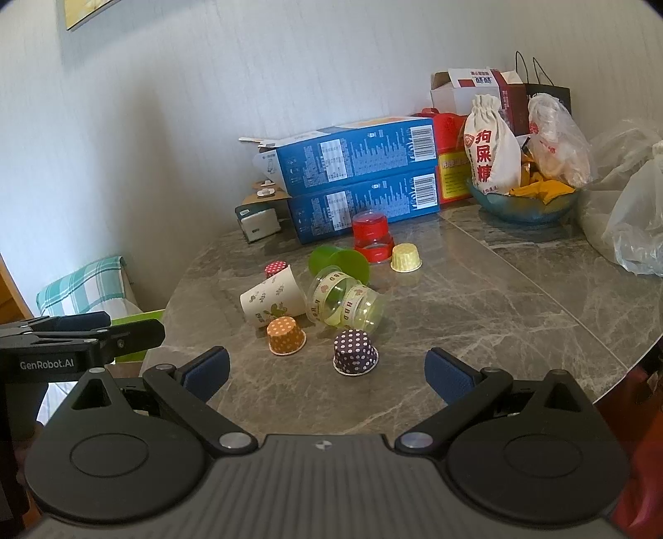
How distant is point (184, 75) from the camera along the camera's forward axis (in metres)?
0.608

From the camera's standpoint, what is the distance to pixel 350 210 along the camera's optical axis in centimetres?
60.0

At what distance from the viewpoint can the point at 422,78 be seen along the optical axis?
27.87 inches

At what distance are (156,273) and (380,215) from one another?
28.64 inches

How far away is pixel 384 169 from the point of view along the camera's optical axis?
0.563m

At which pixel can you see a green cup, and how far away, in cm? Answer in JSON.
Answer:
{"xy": [339, 261], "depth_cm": 40.4}

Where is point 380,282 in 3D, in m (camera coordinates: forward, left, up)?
(0.446, -0.074, -0.006)

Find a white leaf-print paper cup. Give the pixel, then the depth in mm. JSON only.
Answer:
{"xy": [272, 300], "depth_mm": 386}

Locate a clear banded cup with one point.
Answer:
[344,304]

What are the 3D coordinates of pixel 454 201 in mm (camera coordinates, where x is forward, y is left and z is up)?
(648, -286, 175)

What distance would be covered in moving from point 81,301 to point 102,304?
103 millimetres

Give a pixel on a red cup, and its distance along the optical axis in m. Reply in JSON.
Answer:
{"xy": [371, 236], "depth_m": 0.476}

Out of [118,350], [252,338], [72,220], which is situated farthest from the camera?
[72,220]

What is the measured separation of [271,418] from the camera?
0.283m

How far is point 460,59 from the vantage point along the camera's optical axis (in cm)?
68.2

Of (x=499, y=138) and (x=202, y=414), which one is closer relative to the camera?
(x=202, y=414)

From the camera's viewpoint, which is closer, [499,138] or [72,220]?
[499,138]

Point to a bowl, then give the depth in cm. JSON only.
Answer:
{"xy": [522, 205], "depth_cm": 42.6}

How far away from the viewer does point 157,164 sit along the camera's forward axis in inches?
27.84

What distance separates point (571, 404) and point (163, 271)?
98.1 cm

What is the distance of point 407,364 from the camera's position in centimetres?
30.6

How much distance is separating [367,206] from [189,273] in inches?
16.38
